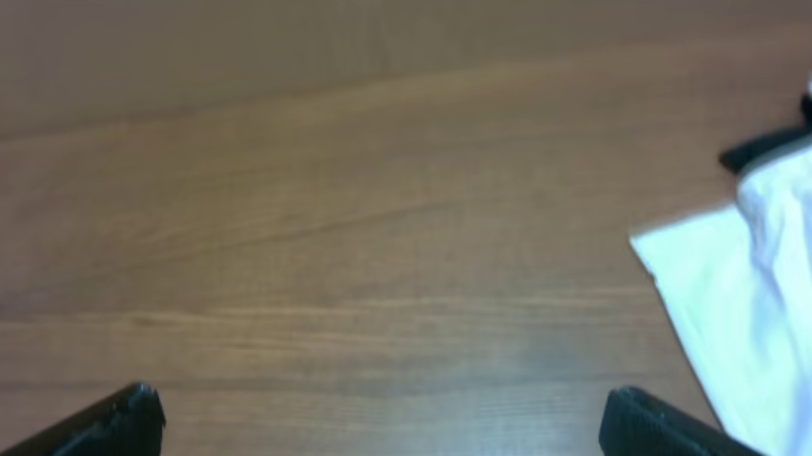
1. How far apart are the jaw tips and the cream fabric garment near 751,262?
40.1 cm
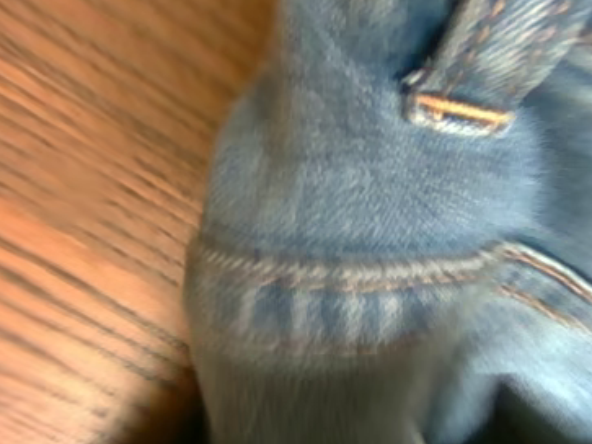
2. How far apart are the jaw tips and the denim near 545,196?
8.6 cm
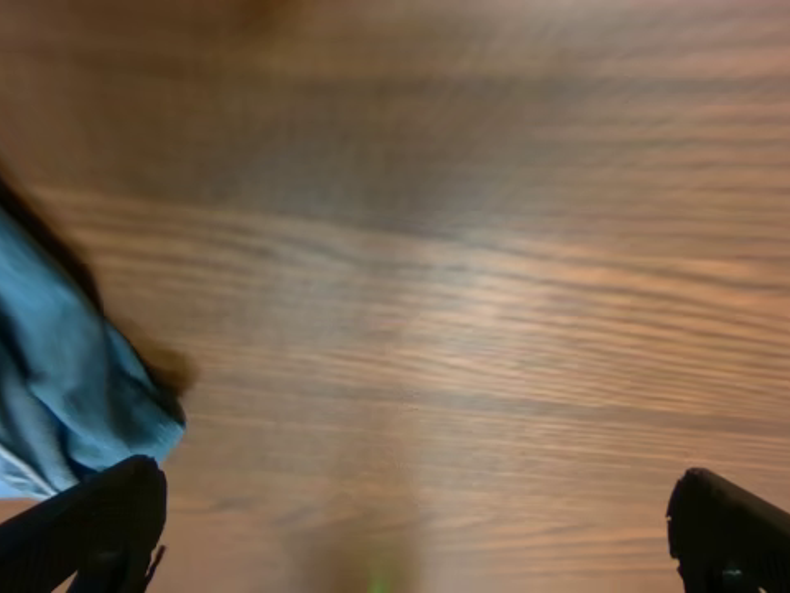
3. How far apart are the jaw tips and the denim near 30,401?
13.7 cm
